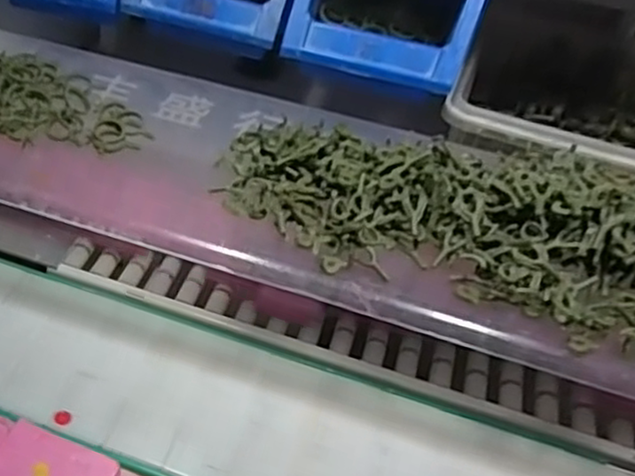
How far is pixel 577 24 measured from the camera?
661 millimetres

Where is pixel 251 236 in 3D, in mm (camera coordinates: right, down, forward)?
(-41, 0, 401)

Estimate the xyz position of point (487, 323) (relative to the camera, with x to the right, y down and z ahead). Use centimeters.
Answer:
(8.8, 4.9, 39.2)

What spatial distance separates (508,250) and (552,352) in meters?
0.058

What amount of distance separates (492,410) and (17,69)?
39.7 cm

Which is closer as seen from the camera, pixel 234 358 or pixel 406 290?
pixel 406 290

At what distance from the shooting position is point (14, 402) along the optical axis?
378mm

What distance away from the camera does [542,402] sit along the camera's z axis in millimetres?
488

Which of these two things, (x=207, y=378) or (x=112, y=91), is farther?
(x=112, y=91)

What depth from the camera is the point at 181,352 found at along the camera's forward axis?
1.431 feet

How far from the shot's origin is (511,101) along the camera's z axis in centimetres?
61.4

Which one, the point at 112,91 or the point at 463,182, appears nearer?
the point at 463,182

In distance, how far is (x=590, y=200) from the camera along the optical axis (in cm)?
40.6

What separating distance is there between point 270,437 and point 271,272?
10.4 cm

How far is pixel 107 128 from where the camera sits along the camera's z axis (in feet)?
1.441

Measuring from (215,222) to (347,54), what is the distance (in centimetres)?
17.4

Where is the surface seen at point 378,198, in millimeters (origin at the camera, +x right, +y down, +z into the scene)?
(31, -20, 418)

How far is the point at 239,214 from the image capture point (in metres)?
0.409

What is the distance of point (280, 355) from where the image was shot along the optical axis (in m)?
0.456

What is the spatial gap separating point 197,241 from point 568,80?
0.382m

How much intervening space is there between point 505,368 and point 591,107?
23.5 centimetres
